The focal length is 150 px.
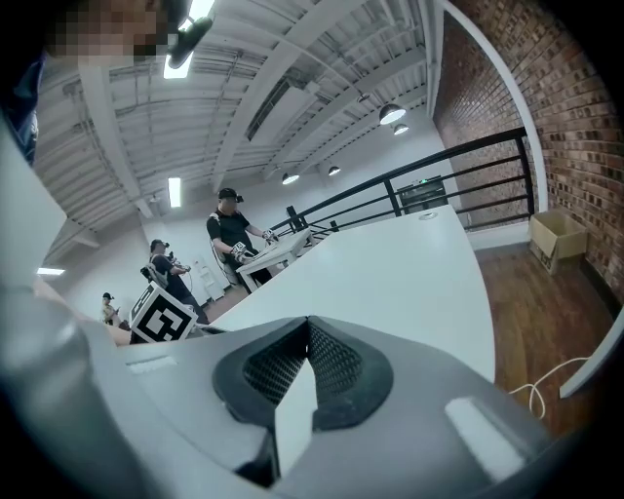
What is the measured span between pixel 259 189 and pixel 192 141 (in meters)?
2.681

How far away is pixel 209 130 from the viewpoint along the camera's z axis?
1.744 metres

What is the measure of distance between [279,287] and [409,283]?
1.222ft

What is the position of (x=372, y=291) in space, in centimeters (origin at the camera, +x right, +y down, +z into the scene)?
(11.3, 9.0, 25.7)

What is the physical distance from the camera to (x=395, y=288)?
0.232 meters

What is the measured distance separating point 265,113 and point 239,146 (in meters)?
1.167

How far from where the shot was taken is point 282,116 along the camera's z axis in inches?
77.73

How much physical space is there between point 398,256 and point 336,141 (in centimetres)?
531.8

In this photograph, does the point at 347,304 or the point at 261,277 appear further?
the point at 261,277

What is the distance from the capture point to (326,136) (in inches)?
159.68

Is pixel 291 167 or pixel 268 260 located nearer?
pixel 268 260

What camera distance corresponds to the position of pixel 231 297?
3.094 metres

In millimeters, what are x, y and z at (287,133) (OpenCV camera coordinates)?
(-619, -2697, 3048)

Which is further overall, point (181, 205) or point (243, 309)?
point (181, 205)

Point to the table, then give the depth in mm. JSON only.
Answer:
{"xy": [391, 269], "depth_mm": 288}

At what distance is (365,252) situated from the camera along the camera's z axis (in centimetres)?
42.6

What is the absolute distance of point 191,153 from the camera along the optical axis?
1.981m

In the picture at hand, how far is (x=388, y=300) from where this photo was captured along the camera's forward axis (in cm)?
21.7
